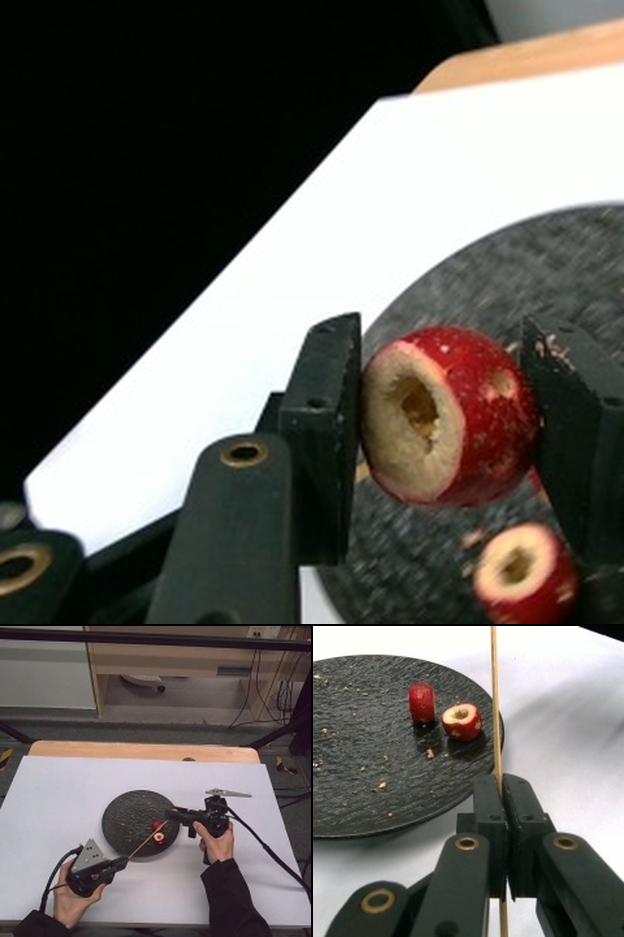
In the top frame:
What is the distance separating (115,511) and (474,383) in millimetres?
390

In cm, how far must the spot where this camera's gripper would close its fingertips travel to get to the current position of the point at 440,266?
19.4

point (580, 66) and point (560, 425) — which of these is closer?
point (560, 425)

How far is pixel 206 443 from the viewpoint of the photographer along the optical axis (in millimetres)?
392

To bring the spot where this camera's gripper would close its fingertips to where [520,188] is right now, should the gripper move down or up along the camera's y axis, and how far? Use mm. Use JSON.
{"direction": "up", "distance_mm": 83}

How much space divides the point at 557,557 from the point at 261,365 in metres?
0.276

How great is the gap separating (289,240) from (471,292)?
0.263 m

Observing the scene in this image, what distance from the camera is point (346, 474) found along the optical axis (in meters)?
0.077

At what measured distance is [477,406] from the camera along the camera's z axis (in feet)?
0.264

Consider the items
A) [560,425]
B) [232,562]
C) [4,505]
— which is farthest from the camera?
[4,505]

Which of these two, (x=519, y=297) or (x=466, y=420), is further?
(x=519, y=297)

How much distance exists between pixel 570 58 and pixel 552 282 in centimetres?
25.4

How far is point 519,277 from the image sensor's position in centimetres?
26.1

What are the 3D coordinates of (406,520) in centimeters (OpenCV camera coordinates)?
(3.8, 8.4, 22.3)

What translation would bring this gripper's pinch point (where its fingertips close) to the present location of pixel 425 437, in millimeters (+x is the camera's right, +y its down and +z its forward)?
(-8, 13, -24)

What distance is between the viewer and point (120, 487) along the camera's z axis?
433mm

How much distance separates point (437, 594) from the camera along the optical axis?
0.628ft

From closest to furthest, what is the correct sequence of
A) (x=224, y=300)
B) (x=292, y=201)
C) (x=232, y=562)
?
(x=232, y=562)
(x=224, y=300)
(x=292, y=201)

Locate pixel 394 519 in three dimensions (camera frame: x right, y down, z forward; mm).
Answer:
(34, 84, 228)

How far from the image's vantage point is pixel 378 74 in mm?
1150

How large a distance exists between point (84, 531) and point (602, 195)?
1.330 ft

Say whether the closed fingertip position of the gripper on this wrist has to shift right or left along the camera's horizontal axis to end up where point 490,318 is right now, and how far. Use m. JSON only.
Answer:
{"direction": "right", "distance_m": 0.060}

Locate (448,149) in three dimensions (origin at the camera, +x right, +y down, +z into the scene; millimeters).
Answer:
(106, -126, 427)

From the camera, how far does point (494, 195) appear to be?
0.347m

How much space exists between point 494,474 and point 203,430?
1.122 ft

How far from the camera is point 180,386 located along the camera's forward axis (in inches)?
18.67

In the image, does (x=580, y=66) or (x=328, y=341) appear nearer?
(x=328, y=341)
